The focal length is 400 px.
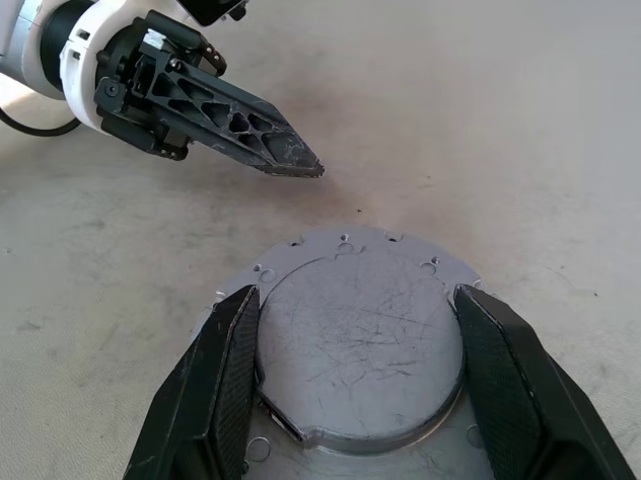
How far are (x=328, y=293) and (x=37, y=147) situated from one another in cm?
26.8

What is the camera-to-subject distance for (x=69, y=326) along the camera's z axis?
0.171 metres

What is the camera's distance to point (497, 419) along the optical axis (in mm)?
77

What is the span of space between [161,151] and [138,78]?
34 millimetres

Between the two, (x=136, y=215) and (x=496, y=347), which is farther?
(x=136, y=215)

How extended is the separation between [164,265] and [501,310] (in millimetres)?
154

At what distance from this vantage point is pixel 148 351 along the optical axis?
16.1cm

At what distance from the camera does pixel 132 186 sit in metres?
0.235

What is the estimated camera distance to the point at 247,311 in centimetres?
9.3

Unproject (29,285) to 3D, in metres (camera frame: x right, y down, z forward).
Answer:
(-0.139, 0.022, 0.188)

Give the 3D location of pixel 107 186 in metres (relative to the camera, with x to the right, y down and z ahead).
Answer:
(-0.128, -0.032, 0.237)

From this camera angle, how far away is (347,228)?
12.6 centimetres

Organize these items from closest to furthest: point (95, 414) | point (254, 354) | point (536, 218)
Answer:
1. point (254, 354)
2. point (95, 414)
3. point (536, 218)

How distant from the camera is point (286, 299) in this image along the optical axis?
0.350 ft

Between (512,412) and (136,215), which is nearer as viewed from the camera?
(512,412)

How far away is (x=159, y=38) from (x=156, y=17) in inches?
0.54

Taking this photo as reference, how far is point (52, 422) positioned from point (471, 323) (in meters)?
0.147

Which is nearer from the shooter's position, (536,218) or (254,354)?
(254,354)

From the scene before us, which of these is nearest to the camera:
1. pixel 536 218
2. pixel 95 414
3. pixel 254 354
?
pixel 254 354

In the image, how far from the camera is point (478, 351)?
0.291 ft

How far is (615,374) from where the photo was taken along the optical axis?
0.455 ft

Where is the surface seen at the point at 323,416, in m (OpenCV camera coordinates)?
(0.001, 0.037, 0.085)

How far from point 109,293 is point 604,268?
21.6cm
